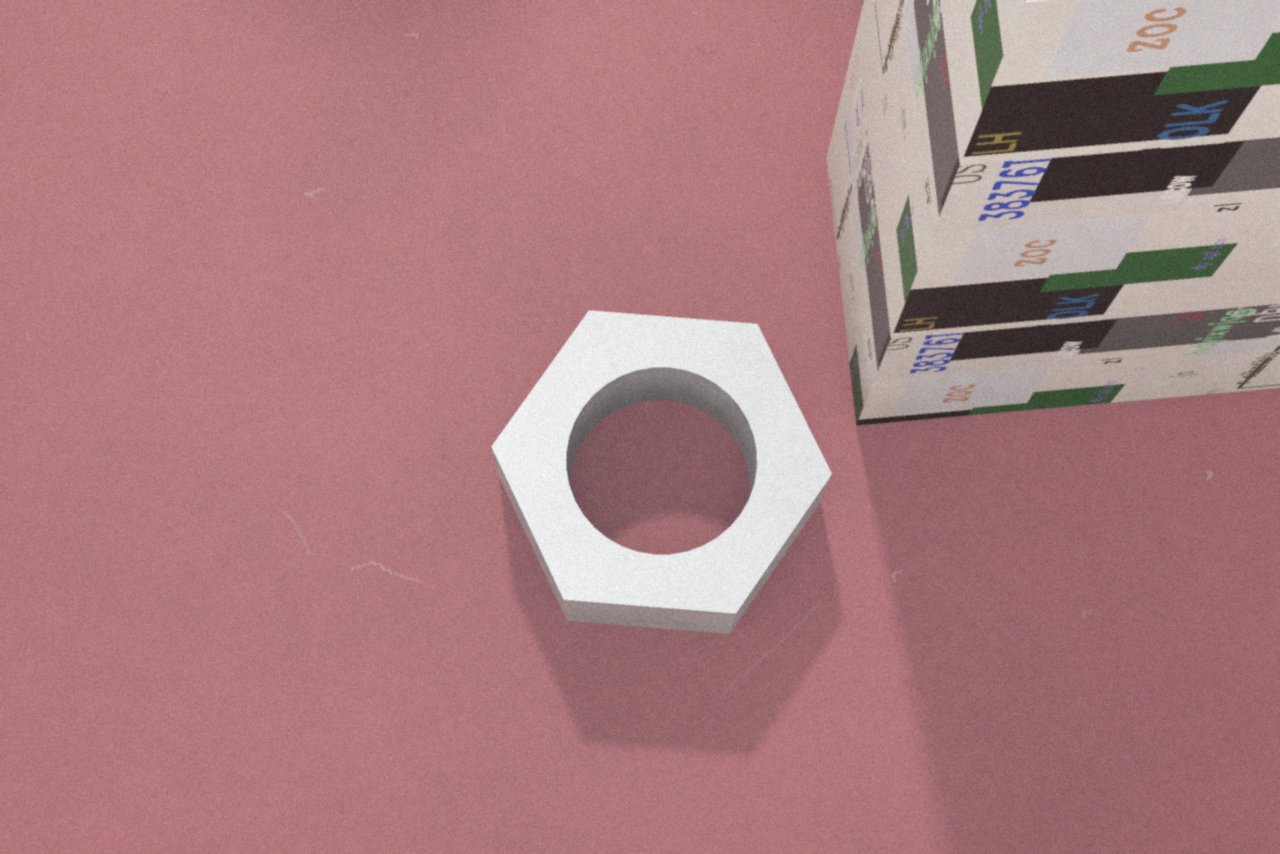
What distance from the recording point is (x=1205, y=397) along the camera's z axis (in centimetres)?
38.9

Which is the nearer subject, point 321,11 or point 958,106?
point 958,106

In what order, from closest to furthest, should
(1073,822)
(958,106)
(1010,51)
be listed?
1. (1010,51)
2. (958,106)
3. (1073,822)

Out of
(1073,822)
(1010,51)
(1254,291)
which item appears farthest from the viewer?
(1073,822)

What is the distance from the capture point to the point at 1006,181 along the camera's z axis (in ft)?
0.90

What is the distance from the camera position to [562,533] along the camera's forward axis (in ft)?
1.19

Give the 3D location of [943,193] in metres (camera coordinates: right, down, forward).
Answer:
(0.030, -0.023, 0.281)

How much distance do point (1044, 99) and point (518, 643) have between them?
6.02 inches

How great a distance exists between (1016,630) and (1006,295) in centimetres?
7.5

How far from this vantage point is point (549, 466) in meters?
0.36

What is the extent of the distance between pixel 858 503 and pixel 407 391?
64mm

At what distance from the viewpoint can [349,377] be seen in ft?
1.27

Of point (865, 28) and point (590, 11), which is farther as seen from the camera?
point (590, 11)

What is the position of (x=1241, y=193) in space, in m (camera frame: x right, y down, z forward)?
(0.062, -0.024, 0.287)

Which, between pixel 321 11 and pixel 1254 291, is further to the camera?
pixel 321 11

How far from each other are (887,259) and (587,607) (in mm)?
66

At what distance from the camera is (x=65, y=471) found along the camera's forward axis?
386 millimetres

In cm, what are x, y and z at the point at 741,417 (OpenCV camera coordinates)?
(1.3, -0.1, 37.1)

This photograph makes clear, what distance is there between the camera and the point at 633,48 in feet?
1.31

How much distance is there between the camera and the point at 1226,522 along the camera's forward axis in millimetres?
385

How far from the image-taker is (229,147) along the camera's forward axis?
1.297 ft

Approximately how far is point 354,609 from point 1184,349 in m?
0.12

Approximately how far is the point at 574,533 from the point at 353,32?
0.09 meters
